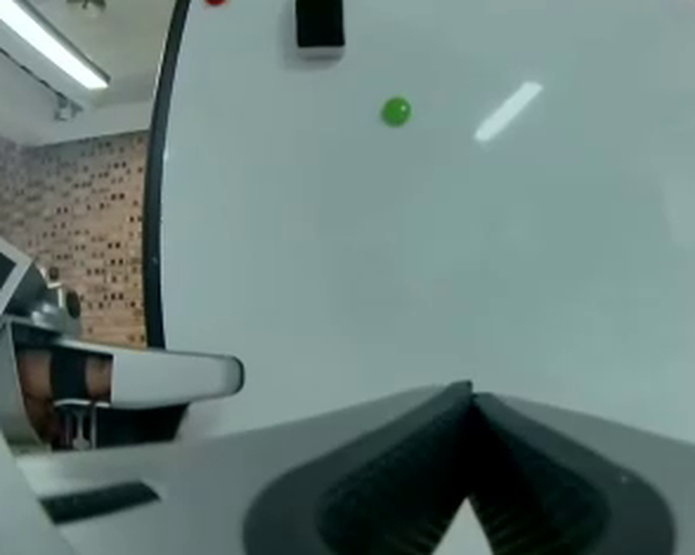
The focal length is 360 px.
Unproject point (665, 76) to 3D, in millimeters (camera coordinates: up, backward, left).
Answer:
(300, -341, -475)

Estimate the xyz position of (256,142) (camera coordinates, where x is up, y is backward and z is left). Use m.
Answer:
(0.135, -0.367, 0.100)

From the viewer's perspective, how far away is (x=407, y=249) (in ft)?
1.183

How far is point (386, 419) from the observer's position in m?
0.094

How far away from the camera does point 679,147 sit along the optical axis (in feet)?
1.122

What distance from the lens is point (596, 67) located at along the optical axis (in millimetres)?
348

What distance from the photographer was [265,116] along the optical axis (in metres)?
0.367

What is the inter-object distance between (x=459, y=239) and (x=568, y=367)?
0.645 ft

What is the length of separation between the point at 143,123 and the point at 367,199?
119.11 inches

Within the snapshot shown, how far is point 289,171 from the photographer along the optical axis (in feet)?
1.199

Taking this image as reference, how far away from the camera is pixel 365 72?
36.2 cm

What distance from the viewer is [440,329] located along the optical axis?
0.360 m

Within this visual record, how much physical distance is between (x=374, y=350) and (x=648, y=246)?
366 millimetres

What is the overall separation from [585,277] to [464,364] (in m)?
0.175

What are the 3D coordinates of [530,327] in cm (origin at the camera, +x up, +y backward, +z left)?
(-6.1, -35.7, -19.3)

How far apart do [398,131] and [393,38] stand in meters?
0.122

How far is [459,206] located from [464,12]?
26.2 centimetres

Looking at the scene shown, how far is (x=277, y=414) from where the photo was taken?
0.370m
